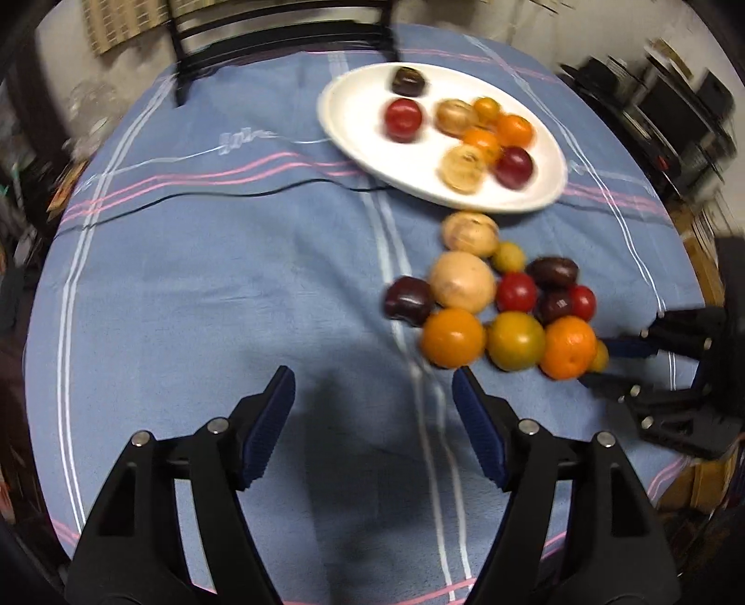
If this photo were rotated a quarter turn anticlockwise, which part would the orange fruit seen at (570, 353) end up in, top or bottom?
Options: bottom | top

top

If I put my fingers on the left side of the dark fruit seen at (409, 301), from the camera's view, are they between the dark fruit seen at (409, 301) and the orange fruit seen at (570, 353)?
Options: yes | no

no

